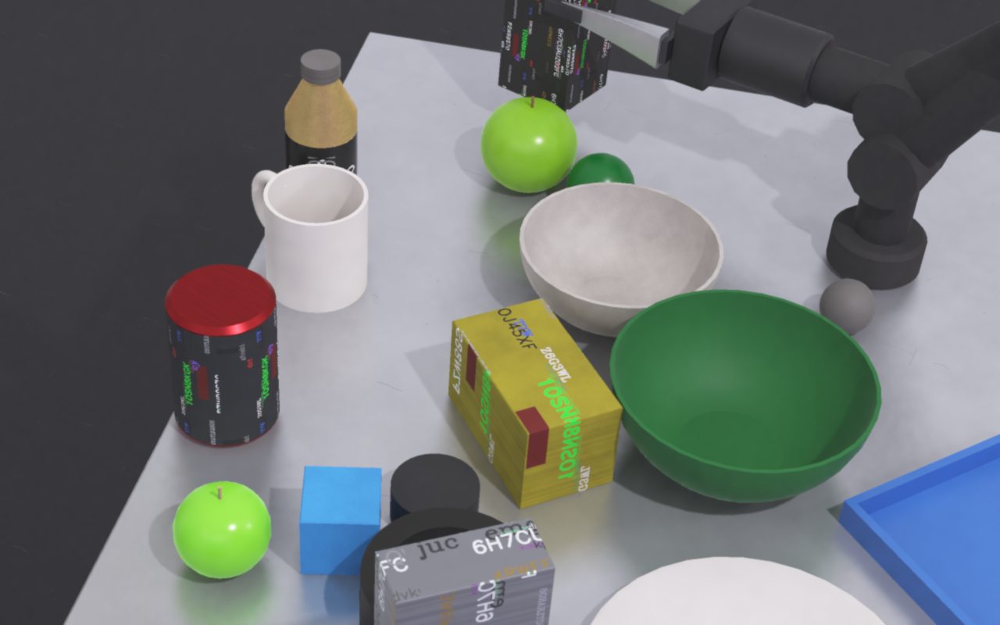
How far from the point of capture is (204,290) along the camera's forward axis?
3.764 feet

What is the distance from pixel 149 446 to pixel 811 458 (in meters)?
1.20

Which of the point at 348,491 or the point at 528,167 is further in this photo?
the point at 528,167

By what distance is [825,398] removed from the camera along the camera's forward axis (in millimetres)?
1223

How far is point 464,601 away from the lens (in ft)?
2.92

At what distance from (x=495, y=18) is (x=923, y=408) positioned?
6.293 ft

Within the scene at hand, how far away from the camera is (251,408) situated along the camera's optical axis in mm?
1171

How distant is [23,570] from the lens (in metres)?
2.02

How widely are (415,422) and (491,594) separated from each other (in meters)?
0.34

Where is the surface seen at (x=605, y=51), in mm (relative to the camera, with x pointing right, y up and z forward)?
(91, 226, 1472)

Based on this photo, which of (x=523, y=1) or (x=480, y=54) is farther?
(x=480, y=54)

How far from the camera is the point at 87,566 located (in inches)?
79.85

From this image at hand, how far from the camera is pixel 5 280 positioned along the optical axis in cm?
242.1

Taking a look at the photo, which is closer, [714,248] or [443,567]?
[443,567]

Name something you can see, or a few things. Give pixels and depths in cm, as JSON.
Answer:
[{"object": "cube", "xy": [337, 518], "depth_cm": 107.7}]

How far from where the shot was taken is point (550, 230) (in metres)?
1.34

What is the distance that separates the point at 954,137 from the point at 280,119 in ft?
5.46

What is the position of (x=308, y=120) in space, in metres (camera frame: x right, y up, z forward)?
(-0.147, 0.147, 1.304)
